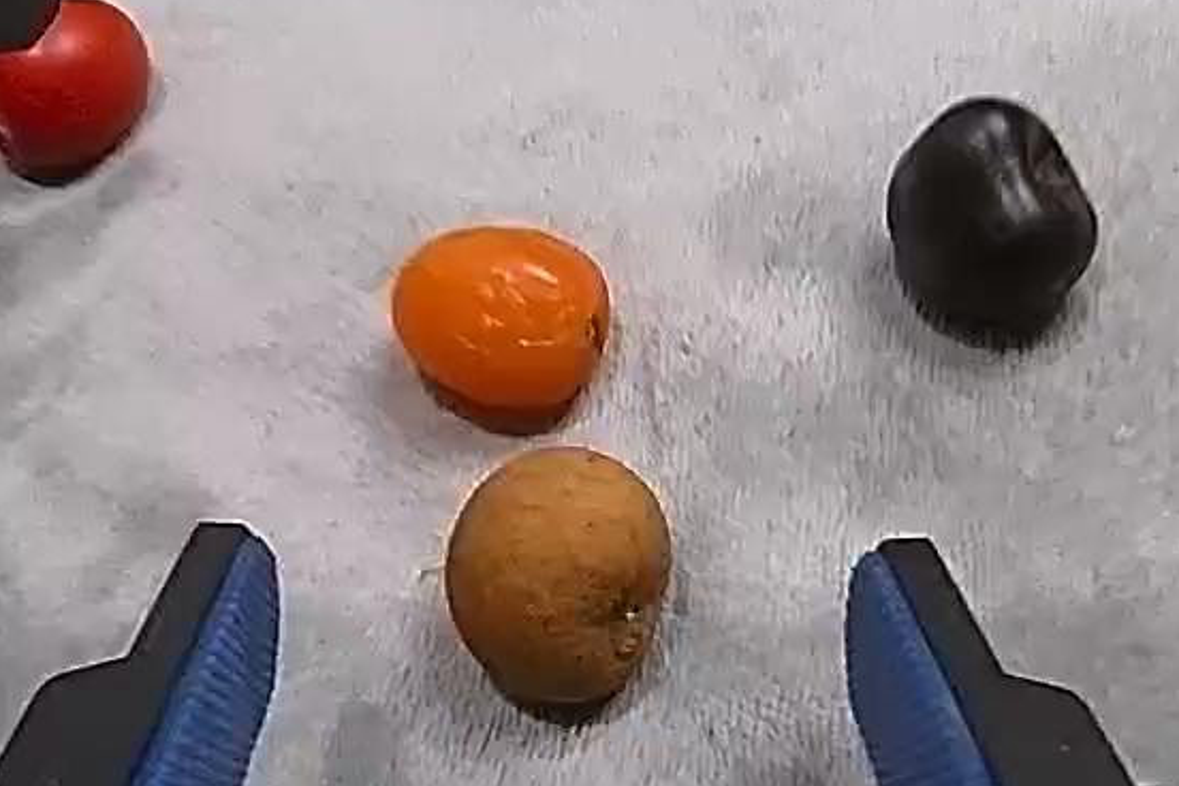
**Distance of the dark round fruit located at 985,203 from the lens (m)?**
0.151

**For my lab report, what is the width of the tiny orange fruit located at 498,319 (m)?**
0.028

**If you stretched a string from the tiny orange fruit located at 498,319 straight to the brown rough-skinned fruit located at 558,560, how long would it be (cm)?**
3.9

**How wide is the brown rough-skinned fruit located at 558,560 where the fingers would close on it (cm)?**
2.3

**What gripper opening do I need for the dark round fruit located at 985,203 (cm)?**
2.5

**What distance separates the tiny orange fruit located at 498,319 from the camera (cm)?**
16.3

